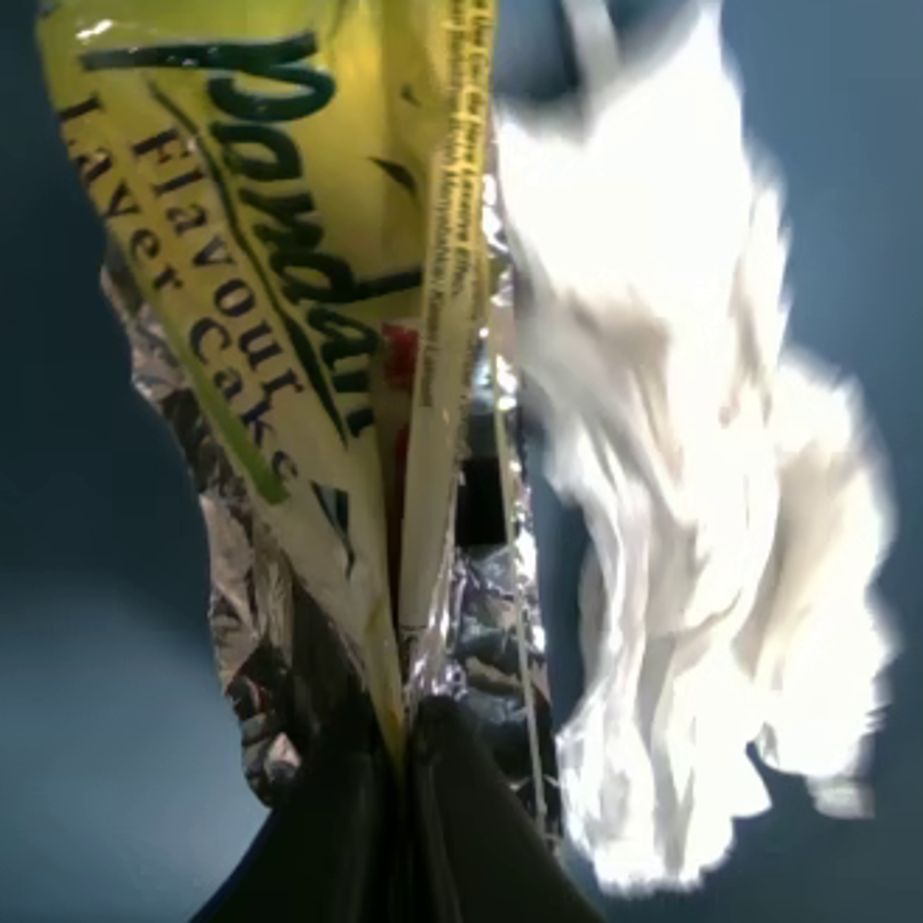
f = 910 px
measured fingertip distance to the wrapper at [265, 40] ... 7.1 centimeters
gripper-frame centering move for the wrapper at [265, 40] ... left by 1.1 centimeters / up by 6.7 centimeters
